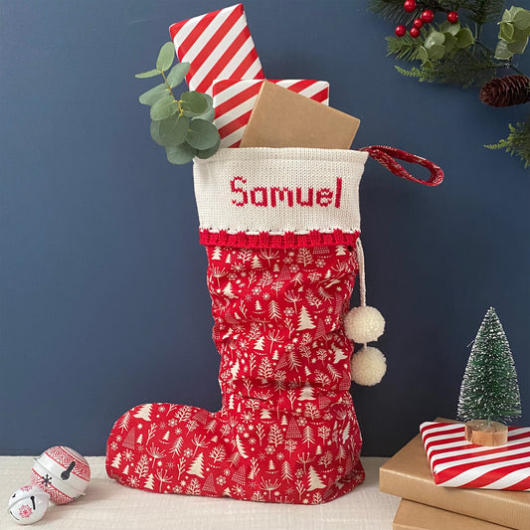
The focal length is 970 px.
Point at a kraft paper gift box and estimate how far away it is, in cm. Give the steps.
Position in the image: (296, 122)
Opposite edges: (251, 115), (356, 130)
Span in pixels = sqrt((356 - 251)^2 + (130 - 115)^2) = 106 px
Physical span: about 13.7 cm
Distance = focal length * physical span / span in pixels = 970 * 13.7 / 106 = 125.4 cm
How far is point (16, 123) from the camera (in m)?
1.438
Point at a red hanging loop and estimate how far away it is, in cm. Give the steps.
Position in the image: (398, 169)
Opposite edges: (362, 147), (442, 179)
Span in pixels = sqrt((442 - 362)^2 + (179 - 147)^2) = 86 px
Physical span: about 11.8 cm
Distance = focal length * physical span / span in pixels = 970 * 11.8 / 86 = 133.1 cm
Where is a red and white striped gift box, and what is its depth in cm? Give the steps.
Position in the image: (245, 101)
Opposite edges: (216, 114), (328, 83)
Span in pixels = sqrt((328 - 216)^2 + (114 - 83)^2) = 116 px
Physical span: about 15.2 cm
Distance = focal length * physical span / span in pixels = 970 * 15.2 / 116 = 127.1 cm
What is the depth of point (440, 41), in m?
1.313
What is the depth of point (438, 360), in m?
1.438
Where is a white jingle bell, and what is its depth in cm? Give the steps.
Position in the image: (61, 473)
Opposite edges: (35, 459), (86, 488)
Span in pixels = sqrt((86 - 35)^2 + (488 - 459)^2) = 59 px
Physical span: about 7.8 cm
Distance = focal length * physical span / span in pixels = 970 * 7.8 / 59 = 128.2 cm
